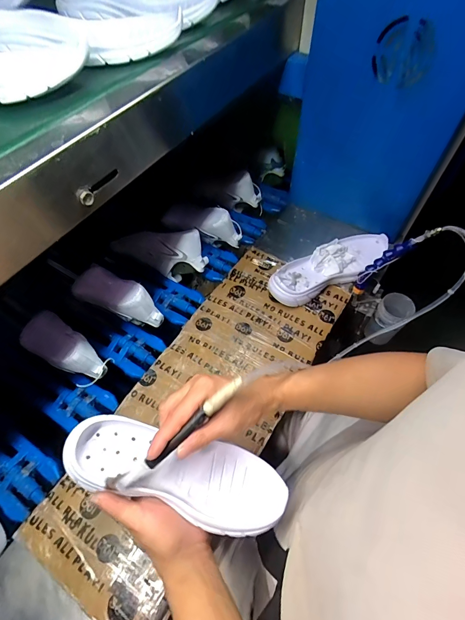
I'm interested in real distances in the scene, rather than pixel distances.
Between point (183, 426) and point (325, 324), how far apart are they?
1.305 ft

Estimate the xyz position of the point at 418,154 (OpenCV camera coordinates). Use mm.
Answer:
(464, -387, 801)

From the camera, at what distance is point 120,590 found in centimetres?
41.7

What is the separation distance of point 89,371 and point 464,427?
563mm

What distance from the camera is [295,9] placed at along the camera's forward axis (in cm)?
59.1

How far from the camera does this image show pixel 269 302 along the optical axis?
663 millimetres

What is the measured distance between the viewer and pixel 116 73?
0.415 meters

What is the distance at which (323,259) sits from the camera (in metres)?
0.687

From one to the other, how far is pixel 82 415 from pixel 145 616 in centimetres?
31.4

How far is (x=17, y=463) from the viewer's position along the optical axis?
537mm

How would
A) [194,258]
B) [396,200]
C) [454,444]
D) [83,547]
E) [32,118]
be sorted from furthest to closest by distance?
[396,200] → [194,258] → [83,547] → [32,118] → [454,444]

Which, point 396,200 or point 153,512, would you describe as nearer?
point 153,512

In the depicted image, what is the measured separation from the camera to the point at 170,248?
27.63 inches

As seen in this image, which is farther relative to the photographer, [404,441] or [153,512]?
[153,512]

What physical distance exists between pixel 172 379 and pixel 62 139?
1.298ft

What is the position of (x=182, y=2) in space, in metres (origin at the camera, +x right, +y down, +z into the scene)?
(-0.078, -0.480, 0.508)

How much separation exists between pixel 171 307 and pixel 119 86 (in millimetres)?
408

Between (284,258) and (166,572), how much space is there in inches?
23.34

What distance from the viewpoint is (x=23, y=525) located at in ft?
1.513

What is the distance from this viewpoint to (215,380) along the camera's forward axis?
0.350 m

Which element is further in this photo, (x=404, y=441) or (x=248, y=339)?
(x=248, y=339)

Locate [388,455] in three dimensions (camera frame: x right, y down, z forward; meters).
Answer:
(0.142, 0.132, 0.286)

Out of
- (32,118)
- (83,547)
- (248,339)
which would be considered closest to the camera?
(32,118)
